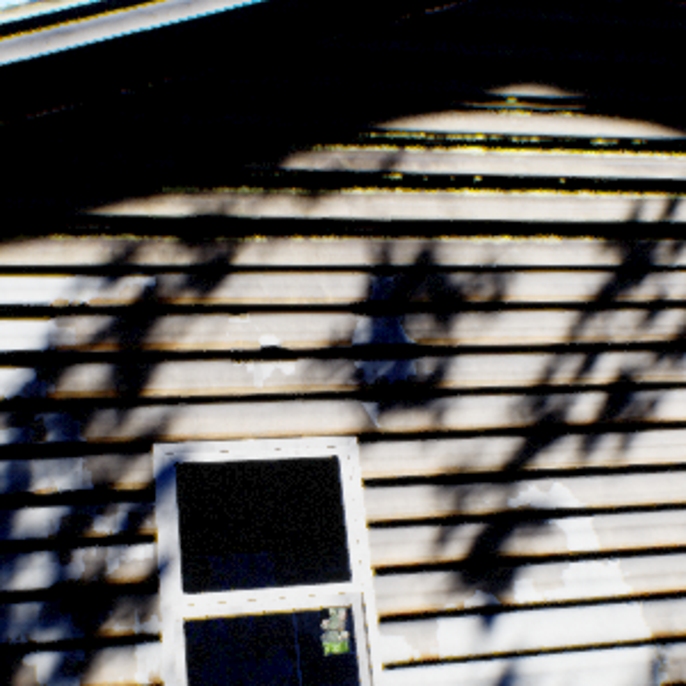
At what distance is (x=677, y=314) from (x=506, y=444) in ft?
4.57

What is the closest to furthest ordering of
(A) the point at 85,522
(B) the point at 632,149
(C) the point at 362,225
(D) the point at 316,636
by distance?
1. (A) the point at 85,522
2. (C) the point at 362,225
3. (B) the point at 632,149
4. (D) the point at 316,636

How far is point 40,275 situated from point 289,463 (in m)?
3.63

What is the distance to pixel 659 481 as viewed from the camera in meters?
4.08

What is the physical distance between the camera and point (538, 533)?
12.5ft

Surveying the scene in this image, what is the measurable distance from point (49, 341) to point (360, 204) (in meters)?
1.86

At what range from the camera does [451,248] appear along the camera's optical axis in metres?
4.36

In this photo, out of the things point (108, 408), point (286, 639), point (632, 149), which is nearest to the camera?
point (108, 408)

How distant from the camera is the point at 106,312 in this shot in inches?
147

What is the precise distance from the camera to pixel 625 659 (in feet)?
11.9

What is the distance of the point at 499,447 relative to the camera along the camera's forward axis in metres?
3.94

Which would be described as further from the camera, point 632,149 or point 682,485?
point 632,149

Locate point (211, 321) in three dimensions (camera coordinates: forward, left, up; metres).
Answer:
(3.84, 0.69, 0.10)

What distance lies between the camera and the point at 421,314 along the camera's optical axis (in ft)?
13.6

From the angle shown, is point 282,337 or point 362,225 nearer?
point 282,337

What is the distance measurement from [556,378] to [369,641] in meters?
1.80

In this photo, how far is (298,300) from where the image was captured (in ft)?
13.1

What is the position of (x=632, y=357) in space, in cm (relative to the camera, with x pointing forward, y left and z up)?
(435, -162, -12)

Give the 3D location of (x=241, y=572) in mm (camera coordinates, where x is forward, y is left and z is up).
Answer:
(12860, 1871, -4226)

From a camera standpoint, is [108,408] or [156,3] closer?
[108,408]

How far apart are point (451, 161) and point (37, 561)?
3192mm

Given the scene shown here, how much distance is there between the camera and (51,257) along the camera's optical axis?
3.77 metres

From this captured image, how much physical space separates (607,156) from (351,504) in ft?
8.97
